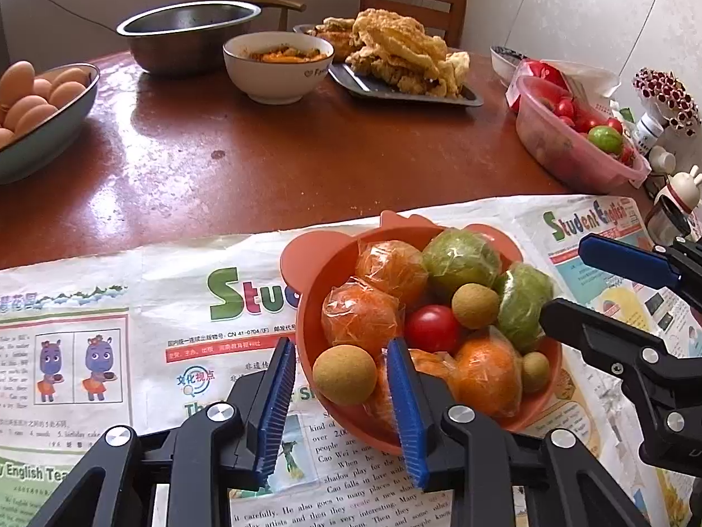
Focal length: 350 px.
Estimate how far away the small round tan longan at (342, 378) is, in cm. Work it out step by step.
Actual size: about 2.4 cm
Edge pixels: (330, 400), (360, 348)
Size in pixels = sqrt((360 - 330)^2 + (400 - 348)^2) = 60 px
Depth = focal length * actual size / size in pixels = 350 * 2.4 / 60 = 14.0 cm
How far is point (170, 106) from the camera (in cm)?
30.1
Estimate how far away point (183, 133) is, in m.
0.275
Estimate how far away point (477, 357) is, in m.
0.148
